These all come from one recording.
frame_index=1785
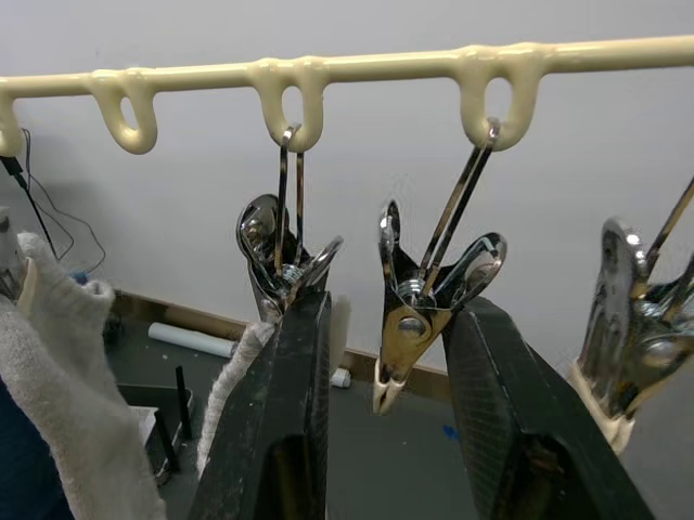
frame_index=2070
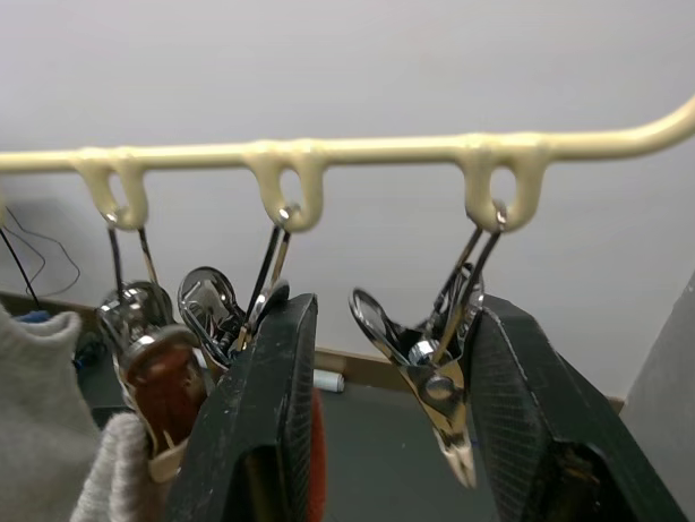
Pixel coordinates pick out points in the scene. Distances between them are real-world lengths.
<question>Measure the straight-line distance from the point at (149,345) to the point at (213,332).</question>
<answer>0.014 metres.</answer>
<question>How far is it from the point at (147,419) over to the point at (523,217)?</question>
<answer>0.098 metres.</answer>
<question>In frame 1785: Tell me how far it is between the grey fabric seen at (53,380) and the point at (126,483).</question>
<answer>0.070 metres.</answer>
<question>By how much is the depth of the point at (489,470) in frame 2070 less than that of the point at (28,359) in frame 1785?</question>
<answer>0.059 metres.</answer>
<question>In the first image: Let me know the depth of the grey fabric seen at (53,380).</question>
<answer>0.147 metres.</answer>
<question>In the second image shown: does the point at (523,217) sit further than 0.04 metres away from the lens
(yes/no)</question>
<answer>Yes.</answer>
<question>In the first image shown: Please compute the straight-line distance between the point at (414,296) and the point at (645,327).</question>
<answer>0.064 metres.</answer>
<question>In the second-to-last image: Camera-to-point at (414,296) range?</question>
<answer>0.091 metres.</answer>
